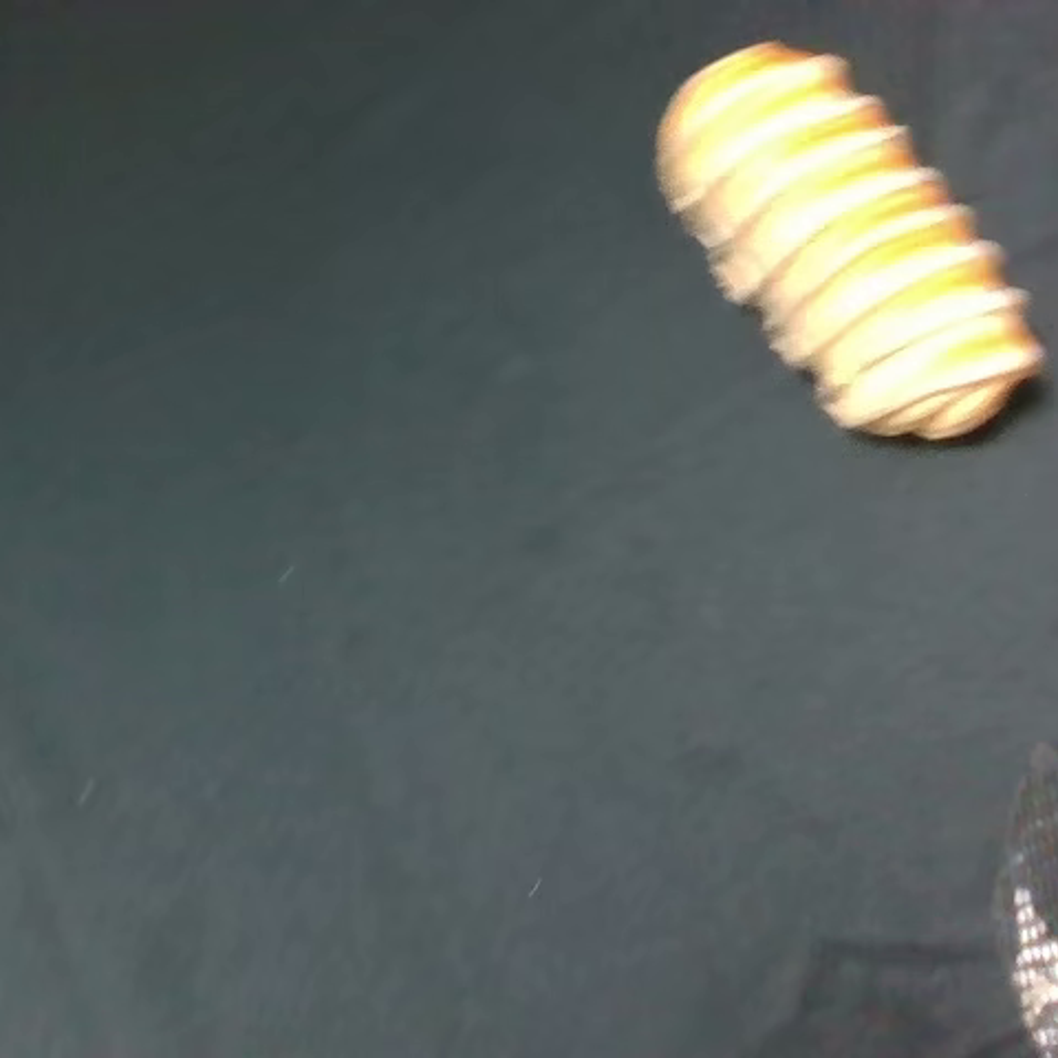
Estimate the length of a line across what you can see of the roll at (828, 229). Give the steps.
True size ≈ 14.3 cm
Edge pixels: (701, 71), (983, 421)
Size in the image = √((983 - 701)² + (421 - 71)²) = 449 px
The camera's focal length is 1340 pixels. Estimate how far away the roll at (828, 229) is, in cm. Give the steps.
Depth = focal length · true size / size in the image = 1340 · 14.3 / 449 = 42.7 cm
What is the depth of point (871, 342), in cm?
40.7
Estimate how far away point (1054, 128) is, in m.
0.468
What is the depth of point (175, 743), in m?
0.413
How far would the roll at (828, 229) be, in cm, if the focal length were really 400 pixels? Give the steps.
Depth = focal length · true size / size in the image = 400 · 14.3 / 449 = 12.7 cm
